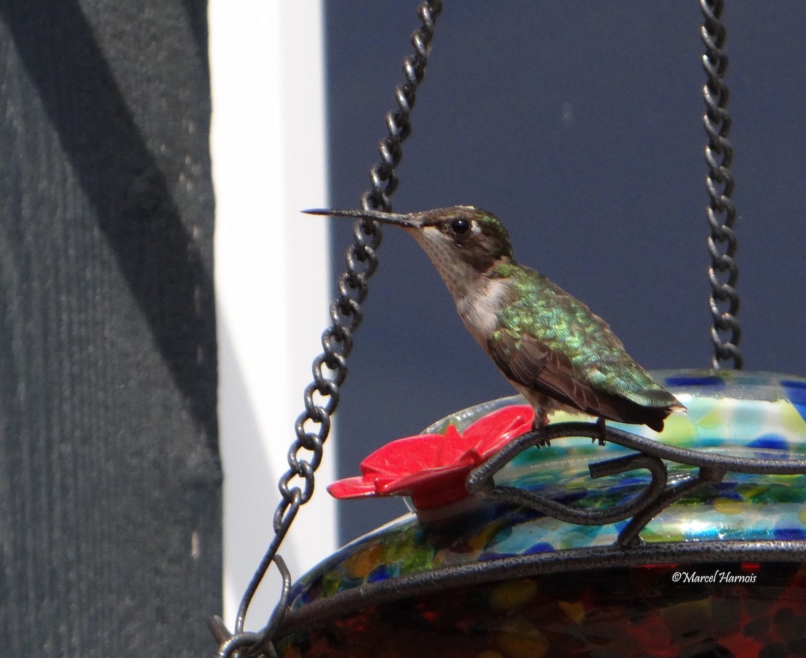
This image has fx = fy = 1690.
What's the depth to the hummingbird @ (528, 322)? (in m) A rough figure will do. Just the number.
0.29
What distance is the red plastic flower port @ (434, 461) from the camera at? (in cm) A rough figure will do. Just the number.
28
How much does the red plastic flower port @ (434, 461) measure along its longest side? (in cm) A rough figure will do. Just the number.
3
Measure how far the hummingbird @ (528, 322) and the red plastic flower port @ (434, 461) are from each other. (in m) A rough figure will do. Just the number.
0.03
